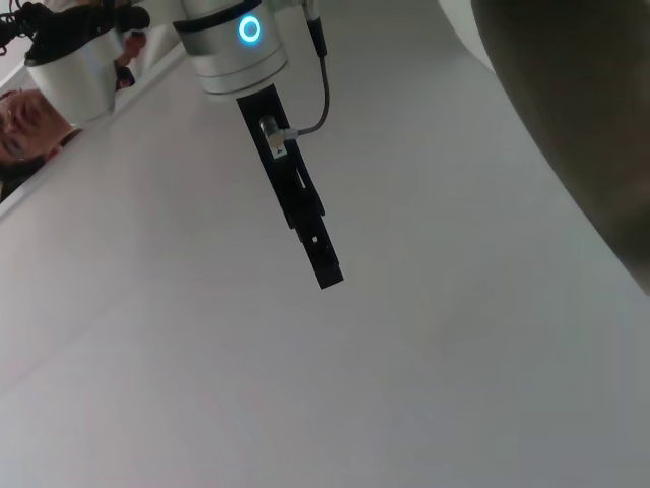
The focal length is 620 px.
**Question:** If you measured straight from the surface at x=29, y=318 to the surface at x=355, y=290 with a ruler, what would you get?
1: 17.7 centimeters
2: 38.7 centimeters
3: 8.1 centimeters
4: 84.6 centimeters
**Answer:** 2: 38.7 centimeters

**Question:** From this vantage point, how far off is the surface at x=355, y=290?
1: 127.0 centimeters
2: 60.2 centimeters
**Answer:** 2: 60.2 centimeters

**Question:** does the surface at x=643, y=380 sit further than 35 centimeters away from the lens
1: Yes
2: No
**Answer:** 1: Yes

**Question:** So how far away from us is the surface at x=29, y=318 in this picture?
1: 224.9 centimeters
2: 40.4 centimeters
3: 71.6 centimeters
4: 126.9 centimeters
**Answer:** 3: 71.6 centimeters

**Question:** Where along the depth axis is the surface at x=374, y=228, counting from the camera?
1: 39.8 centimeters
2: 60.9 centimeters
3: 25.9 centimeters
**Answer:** 2: 60.9 centimeters

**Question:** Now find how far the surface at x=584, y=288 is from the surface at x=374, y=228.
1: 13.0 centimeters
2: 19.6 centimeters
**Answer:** 2: 19.6 centimeters

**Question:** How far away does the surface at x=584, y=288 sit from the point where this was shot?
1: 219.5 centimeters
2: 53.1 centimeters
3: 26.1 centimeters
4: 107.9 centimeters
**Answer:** 2: 53.1 centimeters

